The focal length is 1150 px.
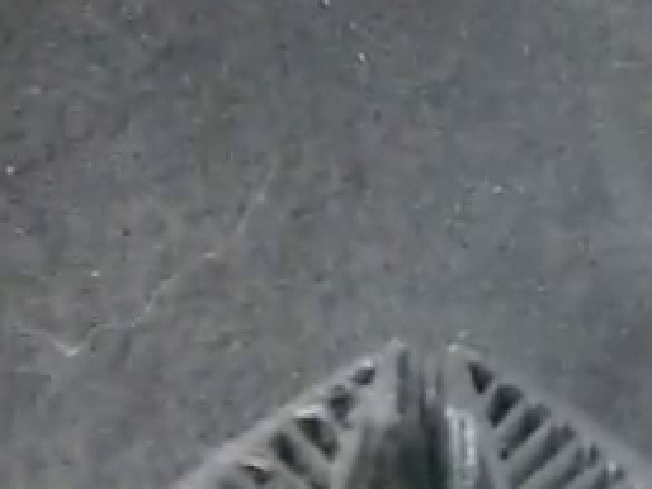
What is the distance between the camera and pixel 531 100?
18.7cm

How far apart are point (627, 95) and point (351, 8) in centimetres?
4.9

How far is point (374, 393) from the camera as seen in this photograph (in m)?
0.125

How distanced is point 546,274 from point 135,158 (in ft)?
0.221

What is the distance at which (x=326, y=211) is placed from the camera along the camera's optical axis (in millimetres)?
183

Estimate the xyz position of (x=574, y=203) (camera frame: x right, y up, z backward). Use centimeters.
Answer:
(4.0, 0.6, -18.1)

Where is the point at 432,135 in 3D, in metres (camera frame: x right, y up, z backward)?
(0.017, 0.018, -0.186)

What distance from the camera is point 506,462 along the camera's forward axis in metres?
0.112

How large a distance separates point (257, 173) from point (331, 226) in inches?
0.58

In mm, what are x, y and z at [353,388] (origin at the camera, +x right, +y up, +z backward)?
(3, -16, -126)

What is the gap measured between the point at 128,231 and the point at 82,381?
0.078ft

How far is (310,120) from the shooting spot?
0.618 ft

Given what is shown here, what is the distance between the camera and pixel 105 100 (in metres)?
0.192

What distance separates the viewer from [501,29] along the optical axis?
0.191 metres

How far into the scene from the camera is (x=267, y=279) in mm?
181

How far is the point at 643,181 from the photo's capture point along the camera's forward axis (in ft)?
0.594

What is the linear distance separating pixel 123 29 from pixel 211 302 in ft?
0.163

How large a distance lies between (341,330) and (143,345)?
0.029 m
